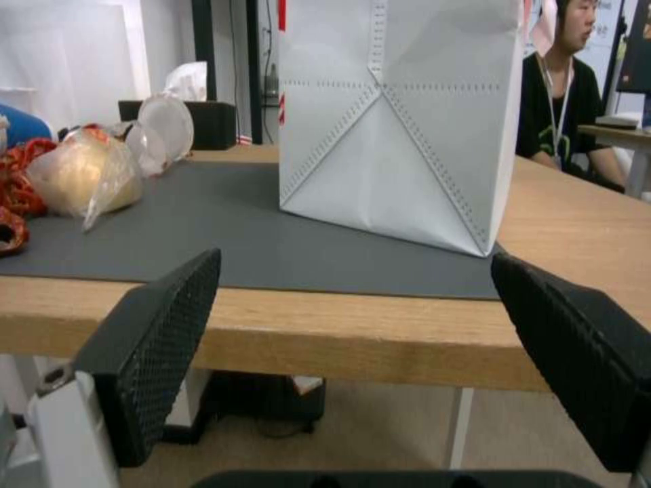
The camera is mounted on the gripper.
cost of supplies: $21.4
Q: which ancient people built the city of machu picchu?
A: the inca
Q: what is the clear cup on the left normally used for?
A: holding drinks
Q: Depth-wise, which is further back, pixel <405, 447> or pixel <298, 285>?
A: pixel <405, 447>
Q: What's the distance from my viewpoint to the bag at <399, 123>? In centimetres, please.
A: 26.6
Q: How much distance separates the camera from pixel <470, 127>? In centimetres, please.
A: 23.9
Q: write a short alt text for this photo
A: a white folded bag stands on a dark mat on a wooden table, between two black gripper fingers.
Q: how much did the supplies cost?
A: the supplies cost $21.4.
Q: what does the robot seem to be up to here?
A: reaching toward the white bag
